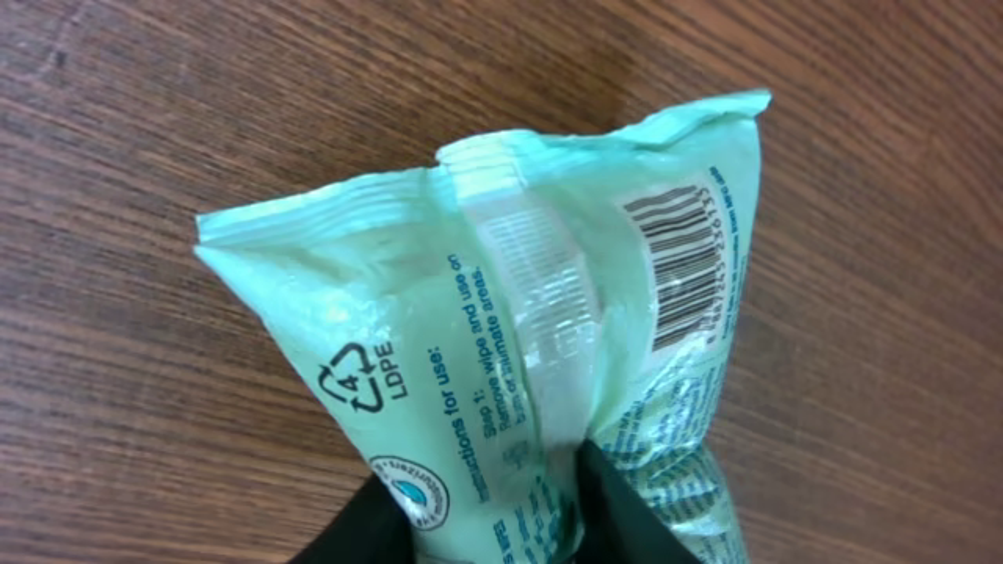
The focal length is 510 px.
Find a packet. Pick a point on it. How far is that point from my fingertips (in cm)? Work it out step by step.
Where the fingertips would meet: pixel (495, 467), depth ≈ 9.5 cm
Packet: pixel (492, 292), depth ≈ 7.0 cm
Ahead = object depth - fingertip depth = 7.0 - 9.5 = -2.5 cm
Right of the fingertips ≈ 0.0 cm
Down from the fingertips ≈ -3.3 cm
Distance = √(ahead² + right² + down²) = √((-2.5)² + 0.0² + (-3.3)²) = 4.1 cm
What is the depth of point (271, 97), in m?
0.080
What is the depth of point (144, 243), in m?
0.080
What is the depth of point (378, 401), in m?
0.067
